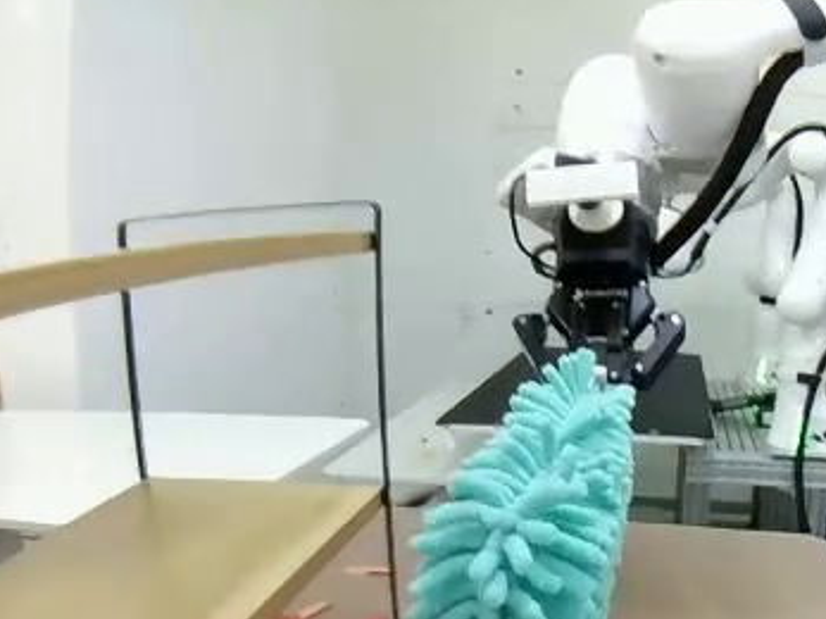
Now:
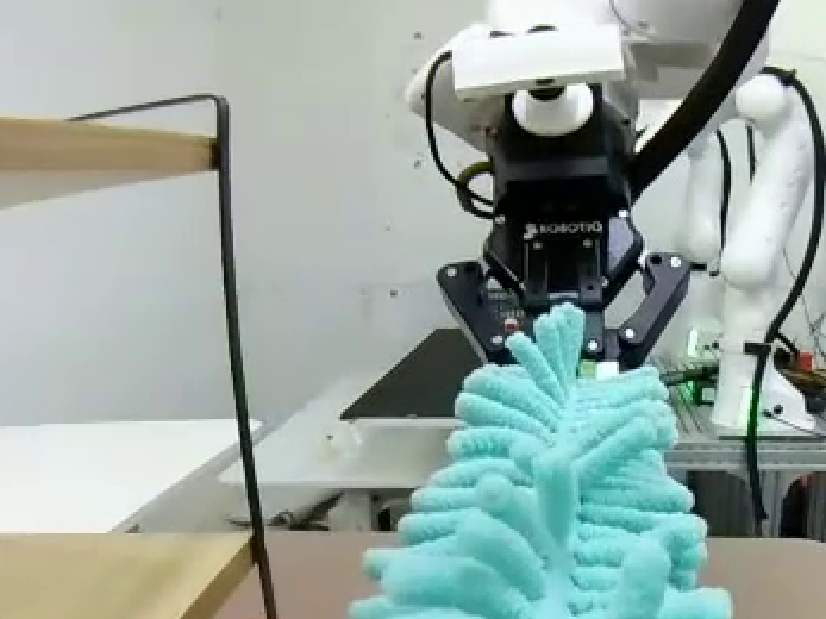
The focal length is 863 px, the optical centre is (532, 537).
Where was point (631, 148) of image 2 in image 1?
[654, 236]
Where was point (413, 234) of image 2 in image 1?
[508, 260]
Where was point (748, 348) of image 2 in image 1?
[801, 378]
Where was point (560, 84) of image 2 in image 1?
[597, 201]
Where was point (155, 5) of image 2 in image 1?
[273, 34]
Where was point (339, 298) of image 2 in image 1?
[437, 314]
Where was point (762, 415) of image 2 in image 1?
[812, 438]
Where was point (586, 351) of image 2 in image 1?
[608, 377]
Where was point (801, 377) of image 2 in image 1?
out of view
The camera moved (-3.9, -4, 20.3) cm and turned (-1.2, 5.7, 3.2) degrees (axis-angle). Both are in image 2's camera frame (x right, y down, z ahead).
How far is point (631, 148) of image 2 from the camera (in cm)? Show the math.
Same point in image 1: (654, 236)
Lens distortion: too large to triangulate
Depth by eye ≈ 43.8 cm
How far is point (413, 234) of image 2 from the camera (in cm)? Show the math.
Same point in image 1: (508, 260)
Lens distortion: too large to triangulate
Depth by eye ≈ 312.7 cm
